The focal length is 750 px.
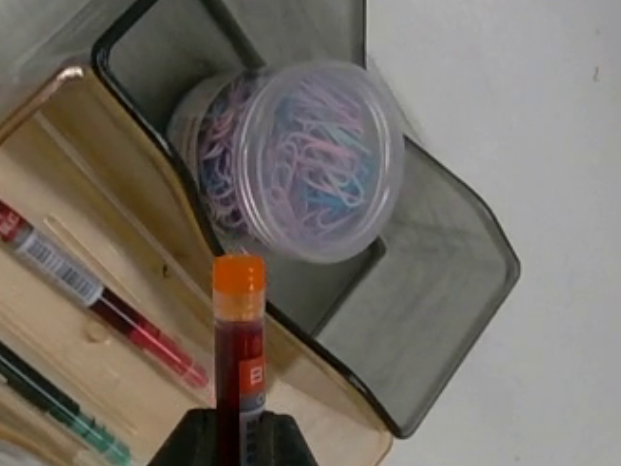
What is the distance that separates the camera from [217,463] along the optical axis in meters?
0.106

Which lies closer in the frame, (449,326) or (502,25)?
(449,326)

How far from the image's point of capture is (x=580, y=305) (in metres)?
0.410

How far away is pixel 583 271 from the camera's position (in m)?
0.406

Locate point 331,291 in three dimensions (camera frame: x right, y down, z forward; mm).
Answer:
(8, 25, 306)

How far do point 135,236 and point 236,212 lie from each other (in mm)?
45

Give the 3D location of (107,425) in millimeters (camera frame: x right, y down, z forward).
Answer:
(-71, 67, 252)

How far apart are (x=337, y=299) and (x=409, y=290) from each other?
3.1 cm

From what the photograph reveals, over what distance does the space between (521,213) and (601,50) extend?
0.289ft

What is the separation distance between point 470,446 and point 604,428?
0.121 meters

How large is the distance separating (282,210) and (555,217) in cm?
21.0

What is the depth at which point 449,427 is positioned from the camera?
1.201 feet

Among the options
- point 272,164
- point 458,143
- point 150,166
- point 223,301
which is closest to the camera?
point 223,301

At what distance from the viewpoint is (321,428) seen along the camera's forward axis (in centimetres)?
26.6

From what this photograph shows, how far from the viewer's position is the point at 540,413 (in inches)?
16.10

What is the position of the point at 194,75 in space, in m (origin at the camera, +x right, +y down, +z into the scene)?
(-0.039, -0.052, 0.255)

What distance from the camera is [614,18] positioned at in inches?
14.93

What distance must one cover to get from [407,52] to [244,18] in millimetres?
78

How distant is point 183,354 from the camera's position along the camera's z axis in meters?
0.262

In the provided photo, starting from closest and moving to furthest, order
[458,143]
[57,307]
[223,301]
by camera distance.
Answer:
[223,301]
[57,307]
[458,143]

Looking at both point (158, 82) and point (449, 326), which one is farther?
point (449, 326)

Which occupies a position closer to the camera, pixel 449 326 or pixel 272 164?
pixel 272 164

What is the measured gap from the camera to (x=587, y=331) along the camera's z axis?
42.0 centimetres
